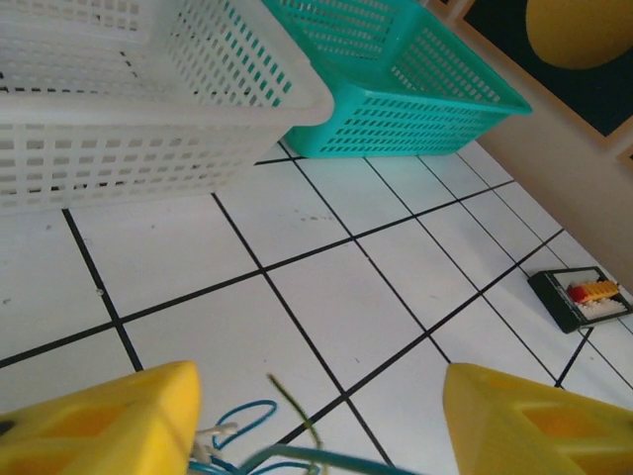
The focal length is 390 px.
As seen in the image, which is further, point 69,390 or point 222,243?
point 222,243

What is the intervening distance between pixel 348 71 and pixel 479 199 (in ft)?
0.848

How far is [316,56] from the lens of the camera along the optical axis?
289 millimetres

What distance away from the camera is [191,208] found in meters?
0.285

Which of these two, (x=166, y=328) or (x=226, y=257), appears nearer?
(x=166, y=328)

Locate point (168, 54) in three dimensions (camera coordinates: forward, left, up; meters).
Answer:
(0.359, 0.135, 0.171)

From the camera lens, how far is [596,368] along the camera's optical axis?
0.386 metres

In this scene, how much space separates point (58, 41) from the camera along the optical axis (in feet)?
1.054

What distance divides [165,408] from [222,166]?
0.672 feet

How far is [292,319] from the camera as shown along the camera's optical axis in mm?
264

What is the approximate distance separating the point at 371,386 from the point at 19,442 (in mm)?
225

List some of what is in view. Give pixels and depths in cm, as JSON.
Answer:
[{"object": "white-tiled counter", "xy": [326, 297], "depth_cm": 28.9}]

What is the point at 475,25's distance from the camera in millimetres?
662

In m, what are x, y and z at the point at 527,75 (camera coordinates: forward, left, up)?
(0.623, -0.343, 0.264)

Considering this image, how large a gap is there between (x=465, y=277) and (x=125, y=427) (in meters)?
0.366

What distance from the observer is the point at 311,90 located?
0.257m

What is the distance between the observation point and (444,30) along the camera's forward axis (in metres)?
0.561

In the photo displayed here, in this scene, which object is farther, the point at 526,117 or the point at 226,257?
the point at 526,117
